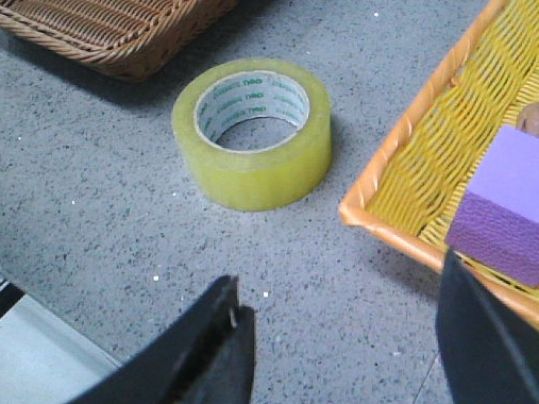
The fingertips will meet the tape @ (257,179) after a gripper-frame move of 2.1 inches to the left, 2.3 inches down and 8.8 inches forward.
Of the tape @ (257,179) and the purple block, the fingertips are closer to the purple block.
